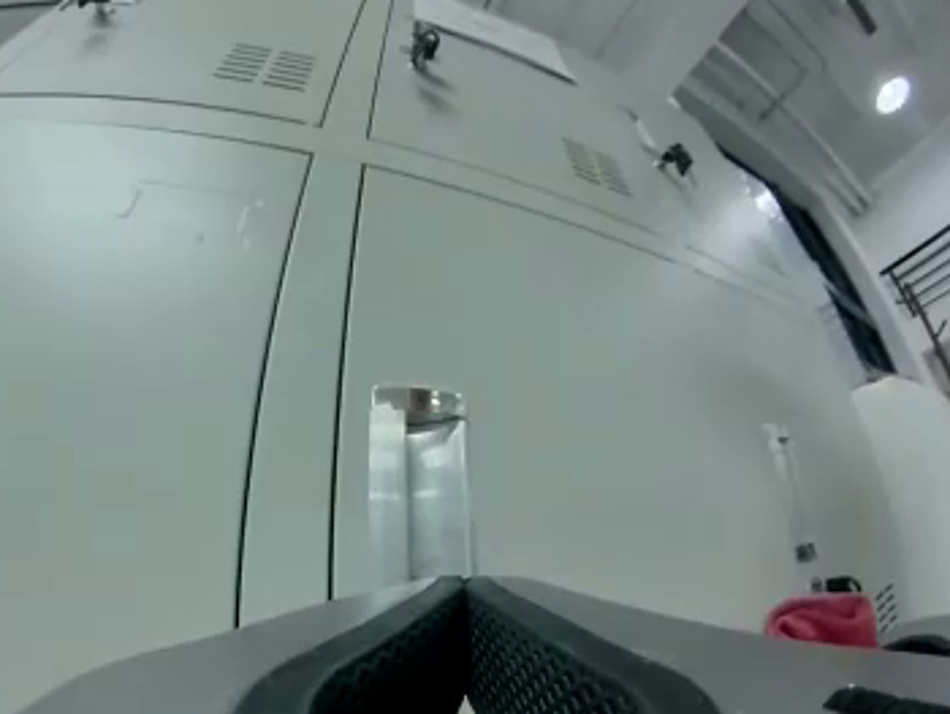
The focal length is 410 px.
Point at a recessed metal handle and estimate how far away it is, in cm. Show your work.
Pixel: (416, 476)
Opposite edges: (369, 486), (469, 482)
Apparent size = sqrt((469 - 369)**2 + (486 - 482)**2) = 100 px
Actual size ~ 4.1 cm
Distance = focal length * actual size / apparent size = 410 * 4.1 / 100 = 16.8 cm
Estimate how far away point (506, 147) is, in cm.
29.8
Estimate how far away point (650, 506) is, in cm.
19.7
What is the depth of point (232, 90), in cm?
22.0
